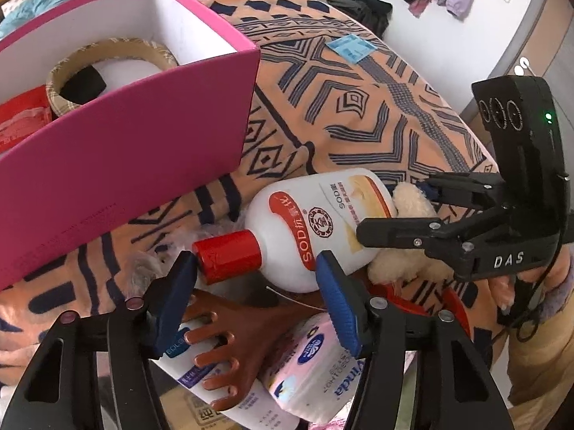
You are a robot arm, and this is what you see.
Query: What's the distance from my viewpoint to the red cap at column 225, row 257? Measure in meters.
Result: 0.115 meters
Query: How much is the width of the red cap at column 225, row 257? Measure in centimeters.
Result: 2.2 centimeters
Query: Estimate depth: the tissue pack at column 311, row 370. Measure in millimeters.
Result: 78 millimeters
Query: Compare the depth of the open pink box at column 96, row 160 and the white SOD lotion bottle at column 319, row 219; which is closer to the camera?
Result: The open pink box
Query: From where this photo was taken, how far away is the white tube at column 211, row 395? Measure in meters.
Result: 0.086 meters
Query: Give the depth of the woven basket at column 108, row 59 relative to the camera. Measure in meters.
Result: 0.234 meters
